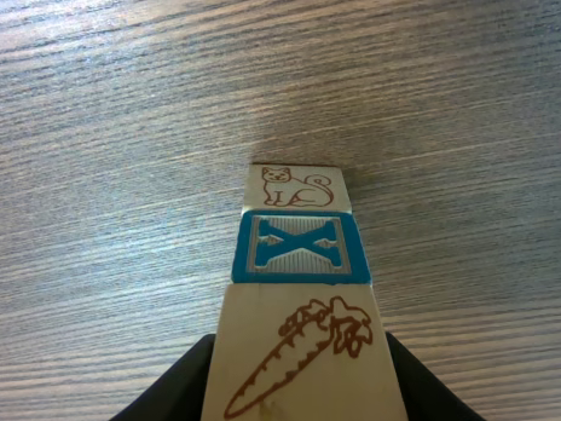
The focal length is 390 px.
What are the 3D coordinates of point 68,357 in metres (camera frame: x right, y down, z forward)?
(-0.097, 0.067, 0.183)

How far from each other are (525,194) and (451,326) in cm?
6.8

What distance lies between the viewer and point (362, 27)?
0.11 metres

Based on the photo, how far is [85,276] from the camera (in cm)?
15.9

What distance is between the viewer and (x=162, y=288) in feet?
0.53

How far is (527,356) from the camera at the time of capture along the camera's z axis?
182 mm

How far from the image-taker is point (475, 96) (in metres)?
0.12

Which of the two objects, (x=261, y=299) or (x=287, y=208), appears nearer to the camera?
(x=261, y=299)

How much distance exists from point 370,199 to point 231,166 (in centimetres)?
5.0

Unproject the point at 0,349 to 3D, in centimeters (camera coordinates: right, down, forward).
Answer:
(-12.5, 6.2, 18.0)

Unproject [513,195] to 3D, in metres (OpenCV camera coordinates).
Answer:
(0.084, -0.006, 0.137)

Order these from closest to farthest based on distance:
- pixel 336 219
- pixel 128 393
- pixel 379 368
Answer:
pixel 379 368
pixel 336 219
pixel 128 393

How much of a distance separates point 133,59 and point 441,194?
0.11 meters

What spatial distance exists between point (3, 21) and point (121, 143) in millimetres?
43

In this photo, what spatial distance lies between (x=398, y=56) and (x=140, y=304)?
13.6cm

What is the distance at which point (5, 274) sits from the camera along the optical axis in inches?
6.23

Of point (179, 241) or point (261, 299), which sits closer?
point (261, 299)

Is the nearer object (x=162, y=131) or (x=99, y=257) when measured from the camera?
(x=162, y=131)

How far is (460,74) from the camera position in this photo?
11.6cm

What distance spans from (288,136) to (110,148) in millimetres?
58

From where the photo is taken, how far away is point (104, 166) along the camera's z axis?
13.4 centimetres

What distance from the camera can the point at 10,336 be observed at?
0.578ft

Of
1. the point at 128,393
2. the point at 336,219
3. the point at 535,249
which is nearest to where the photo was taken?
the point at 336,219
